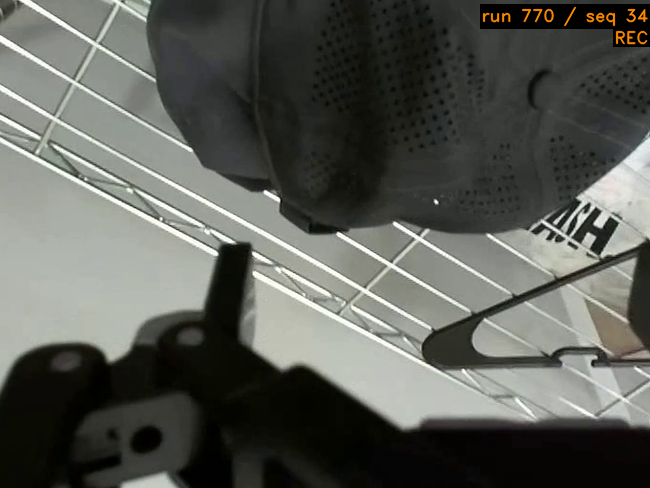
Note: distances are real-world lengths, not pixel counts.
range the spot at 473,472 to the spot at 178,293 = 767 mm
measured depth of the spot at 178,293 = 829 mm
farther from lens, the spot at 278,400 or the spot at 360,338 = the spot at 360,338
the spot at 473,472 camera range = 87 mm
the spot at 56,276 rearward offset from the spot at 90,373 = 662 mm
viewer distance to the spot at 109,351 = 729 mm
